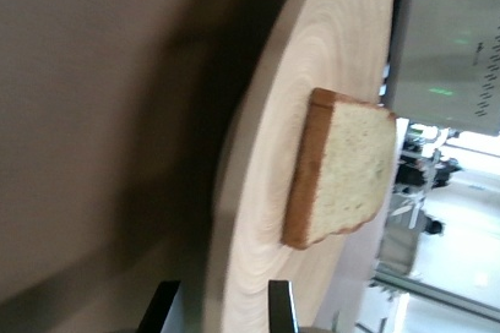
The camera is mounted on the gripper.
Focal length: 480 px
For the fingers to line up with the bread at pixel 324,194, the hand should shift 5.7 cm to the right.
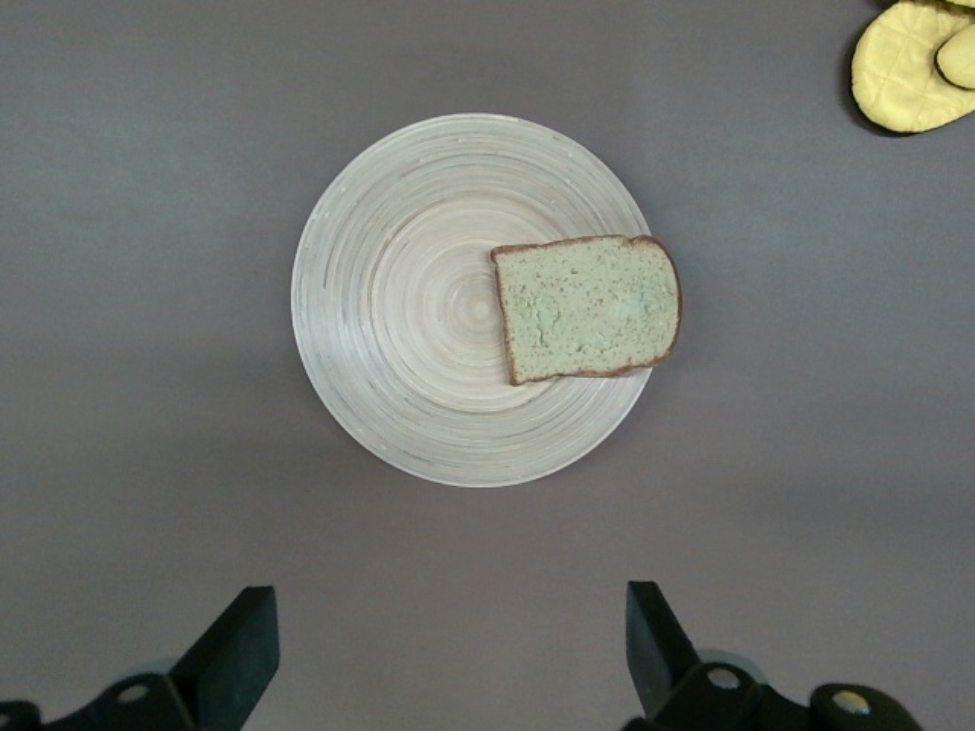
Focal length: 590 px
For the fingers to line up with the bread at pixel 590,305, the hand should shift 8.8 cm to the right.
